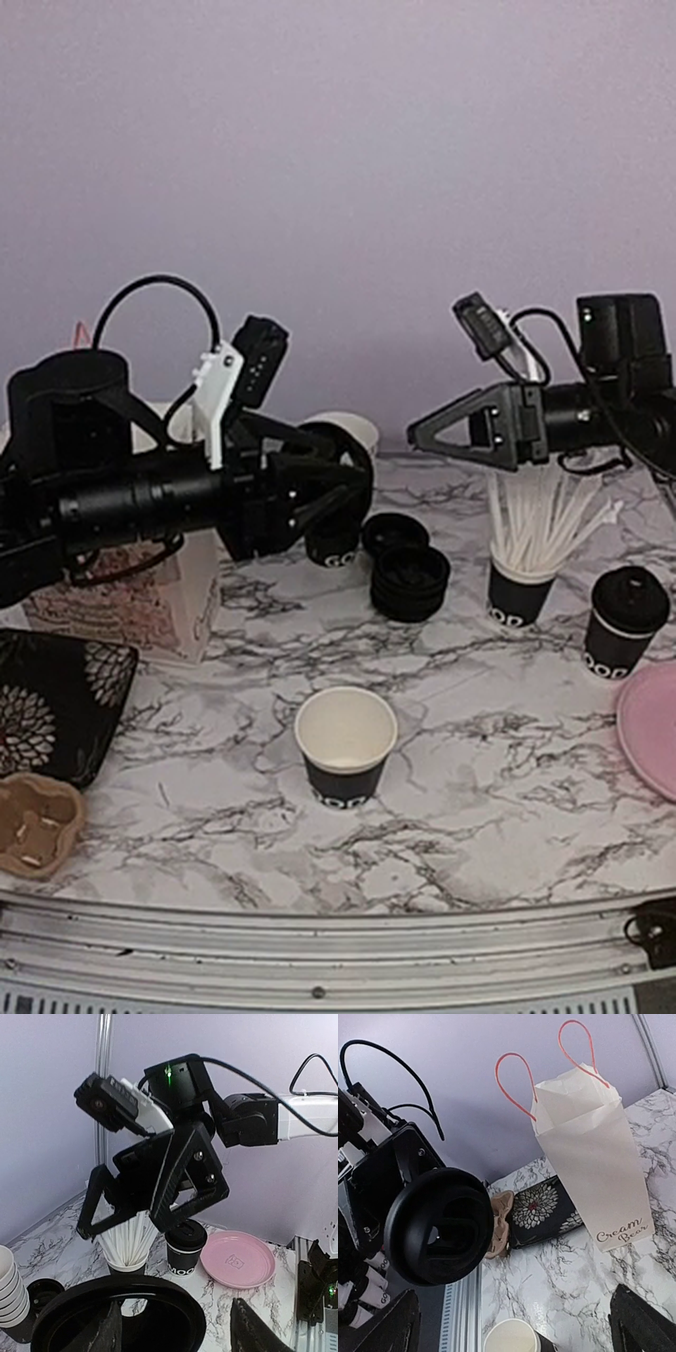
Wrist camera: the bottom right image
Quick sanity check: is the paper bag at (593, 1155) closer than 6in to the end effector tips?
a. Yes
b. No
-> b
